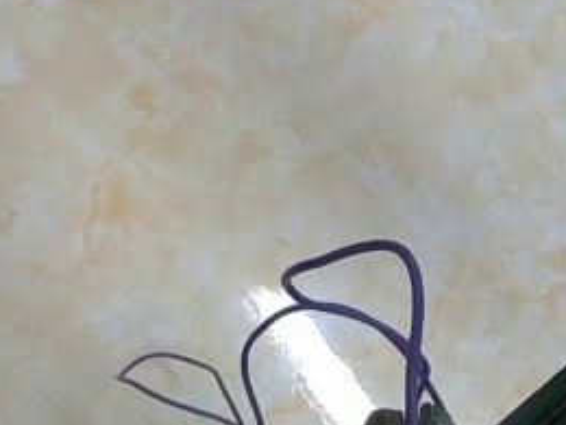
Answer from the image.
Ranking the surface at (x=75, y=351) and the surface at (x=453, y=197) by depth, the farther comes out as the surface at (x=453, y=197).
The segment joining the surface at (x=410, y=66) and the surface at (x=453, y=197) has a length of 7 cm.
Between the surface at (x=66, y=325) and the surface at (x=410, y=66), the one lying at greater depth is the surface at (x=410, y=66).
